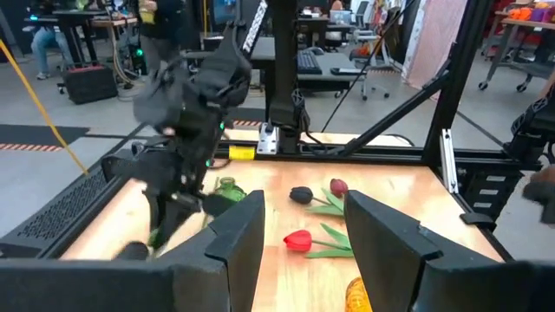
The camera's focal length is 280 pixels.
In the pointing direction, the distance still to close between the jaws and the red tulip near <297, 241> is 28.9 centimetres.
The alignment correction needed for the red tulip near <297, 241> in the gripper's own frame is 1.8 centimetres right and 22.8 centimetres down.
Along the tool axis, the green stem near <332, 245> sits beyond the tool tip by 29.9 centimetres.
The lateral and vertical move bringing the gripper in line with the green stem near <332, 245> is 7.7 centimetres right and 24.4 centimetres down.
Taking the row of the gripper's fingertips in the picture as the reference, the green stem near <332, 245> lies below it.
